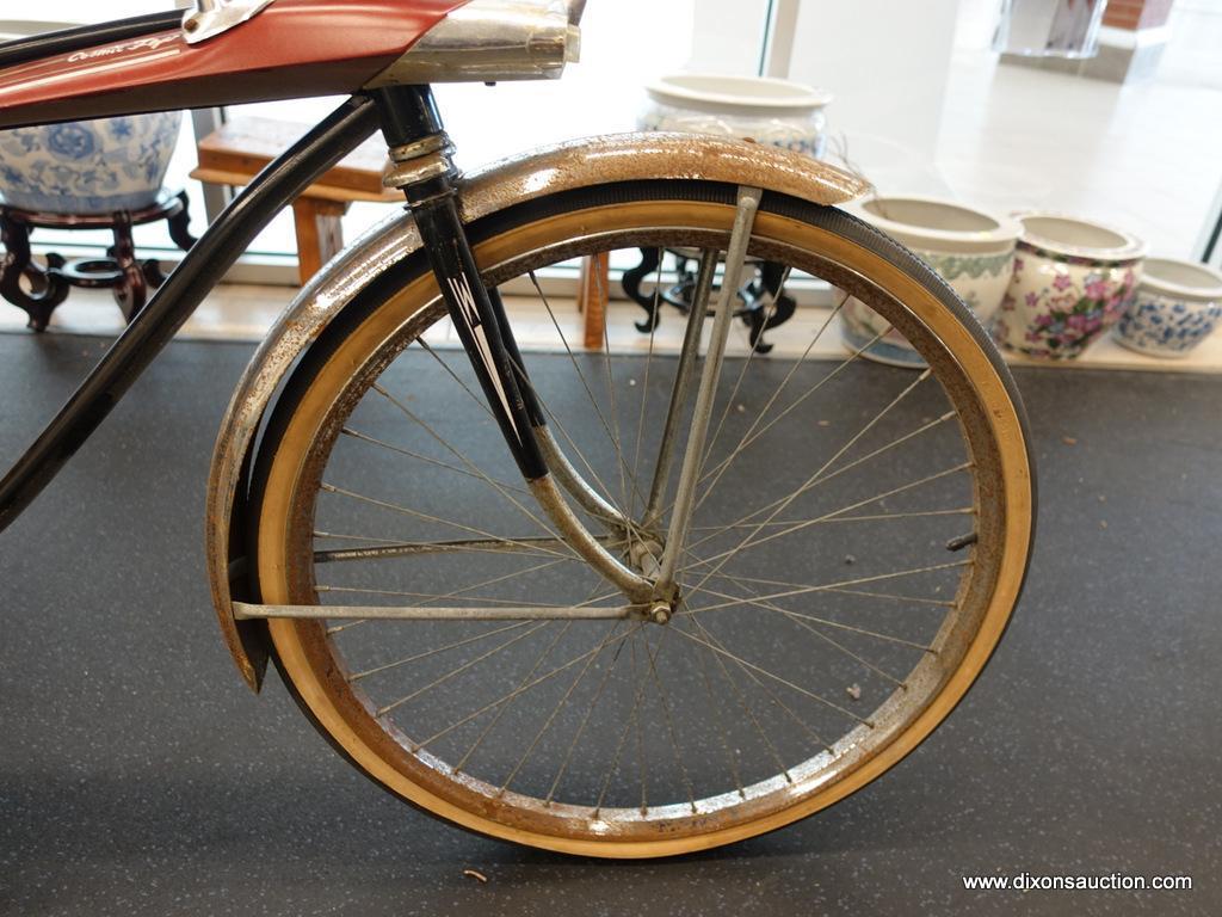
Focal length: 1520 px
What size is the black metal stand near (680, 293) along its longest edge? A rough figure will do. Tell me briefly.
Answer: I make the black metal stand near (680, 293) about 1 foot.
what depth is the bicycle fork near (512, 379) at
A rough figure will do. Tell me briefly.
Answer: 5 feet or so.
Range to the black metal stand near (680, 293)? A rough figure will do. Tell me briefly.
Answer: I'd estimate 8 feet.
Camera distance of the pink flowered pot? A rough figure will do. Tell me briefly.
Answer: About 8 feet from the camera.
